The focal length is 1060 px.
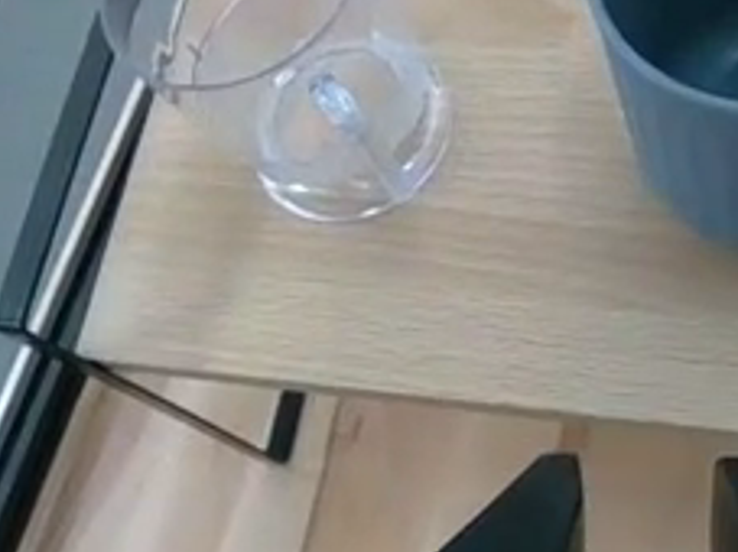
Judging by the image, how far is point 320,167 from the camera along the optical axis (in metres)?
0.308

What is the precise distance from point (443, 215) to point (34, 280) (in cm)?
11.8

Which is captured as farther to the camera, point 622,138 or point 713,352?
point 622,138

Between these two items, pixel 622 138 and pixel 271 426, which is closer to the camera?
pixel 622 138

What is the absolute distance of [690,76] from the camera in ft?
0.954

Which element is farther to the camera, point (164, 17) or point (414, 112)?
point (164, 17)

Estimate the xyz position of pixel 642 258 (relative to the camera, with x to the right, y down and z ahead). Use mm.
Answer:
(78, -5, 291)

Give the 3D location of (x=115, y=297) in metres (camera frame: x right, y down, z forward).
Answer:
(-0.077, 0.007, 0.347)

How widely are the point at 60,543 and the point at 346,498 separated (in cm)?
13.5

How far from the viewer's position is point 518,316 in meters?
0.298

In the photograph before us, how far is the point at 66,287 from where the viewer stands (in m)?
0.339

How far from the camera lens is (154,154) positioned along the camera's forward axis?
36.4 centimetres

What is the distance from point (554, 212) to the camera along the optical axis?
30.6 centimetres

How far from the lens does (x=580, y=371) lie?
0.285 m

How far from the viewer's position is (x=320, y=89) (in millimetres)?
291

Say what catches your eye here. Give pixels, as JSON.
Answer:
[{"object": "clear glass cup", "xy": [284, 30]}]

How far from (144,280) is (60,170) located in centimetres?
4.1

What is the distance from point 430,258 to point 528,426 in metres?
0.146
